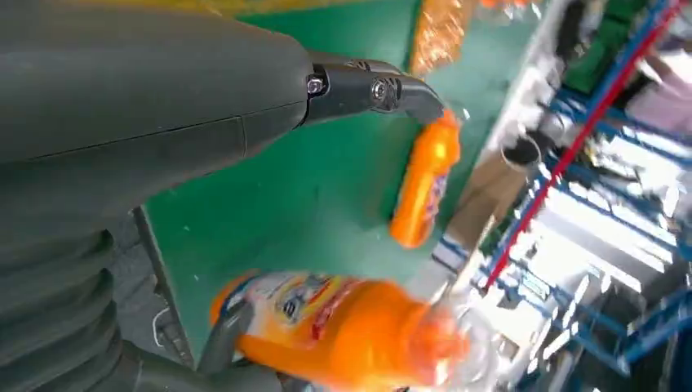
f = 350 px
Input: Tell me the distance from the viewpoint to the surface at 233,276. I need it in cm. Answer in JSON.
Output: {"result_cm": 41.3}
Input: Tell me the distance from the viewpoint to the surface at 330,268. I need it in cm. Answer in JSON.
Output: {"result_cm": 61.9}
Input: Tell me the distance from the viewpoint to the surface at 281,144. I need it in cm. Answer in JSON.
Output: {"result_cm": 35.3}
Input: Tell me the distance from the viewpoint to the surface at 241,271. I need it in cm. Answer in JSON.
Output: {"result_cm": 41.9}
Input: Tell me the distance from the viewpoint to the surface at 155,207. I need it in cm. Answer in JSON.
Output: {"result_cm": 28.0}
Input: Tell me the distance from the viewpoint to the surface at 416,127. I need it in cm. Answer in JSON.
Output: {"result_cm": 55.9}
